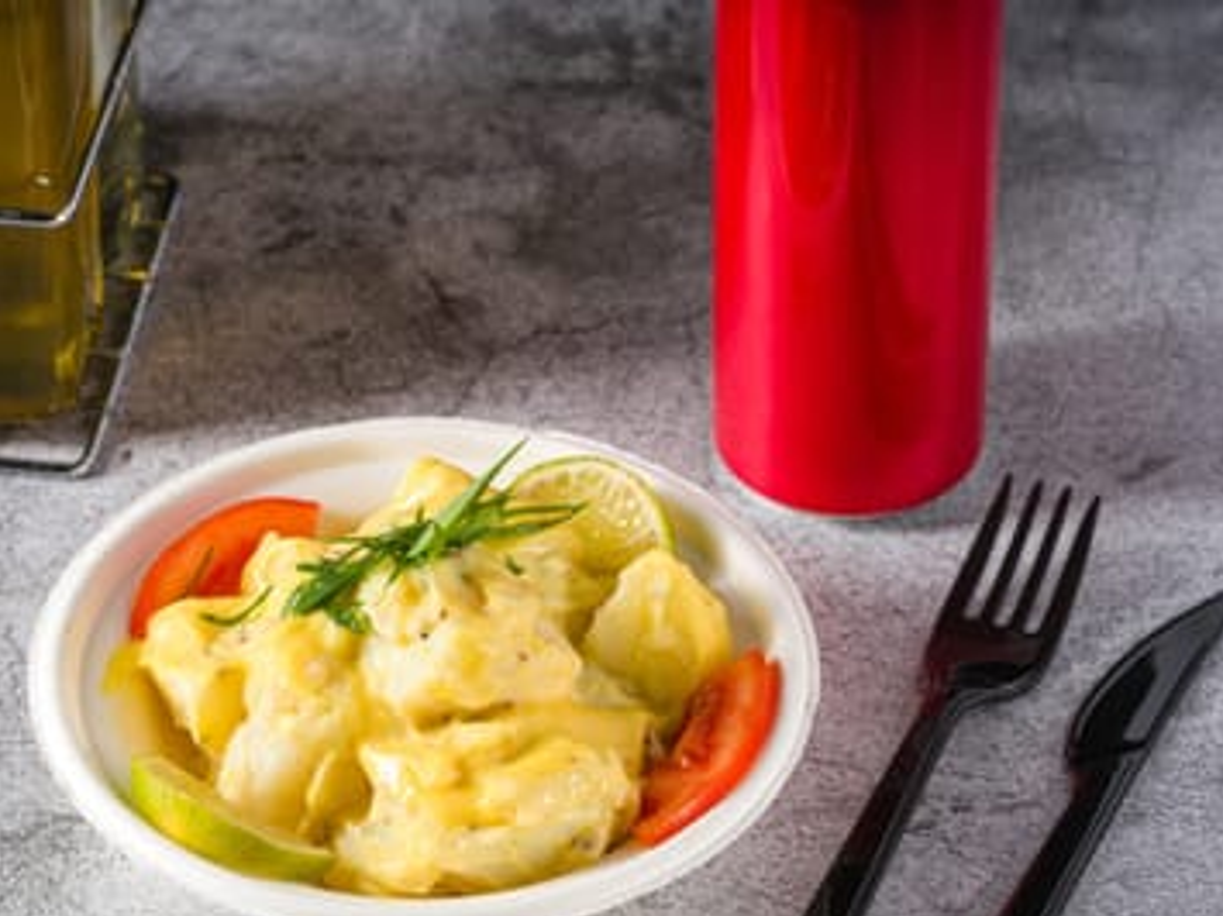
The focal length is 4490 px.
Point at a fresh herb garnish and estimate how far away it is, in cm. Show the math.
Location: (418, 545)
Opposite edges: (287, 604), (580, 504)
Span in the image = sqrt((580 - 287)**2 + (604 - 504)**2) = 310 px
True span ~ 6.2 cm
Depth = focal length * true span / span in the image = 4490 * 6.2 / 310 = 89.8 cm
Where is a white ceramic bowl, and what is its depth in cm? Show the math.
Location: (353, 494)
Opposite edges: (29, 666), (807, 714)
Span in the image = sqrt((807 - 29)**2 + (714 - 666)**2) = 779 px
True span ~ 16.1 cm
Depth = focal length * true span / span in the image = 4490 * 16.1 / 779 = 92.8 cm
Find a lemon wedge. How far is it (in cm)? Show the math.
Location: (218, 824)
Opposite edges: (129, 776), (318, 879)
Span in the image = sqrt((318 - 129)**2 + (879 - 776)**2) = 215 px
True span ~ 4.2 cm
Depth = focal length * true span / span in the image = 4490 * 4.2 / 215 = 87.7 cm
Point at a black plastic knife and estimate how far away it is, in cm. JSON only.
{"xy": [1055, 866], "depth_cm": 91.8}
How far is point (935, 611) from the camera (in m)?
0.99
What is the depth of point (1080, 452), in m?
1.04
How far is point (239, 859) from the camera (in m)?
0.87
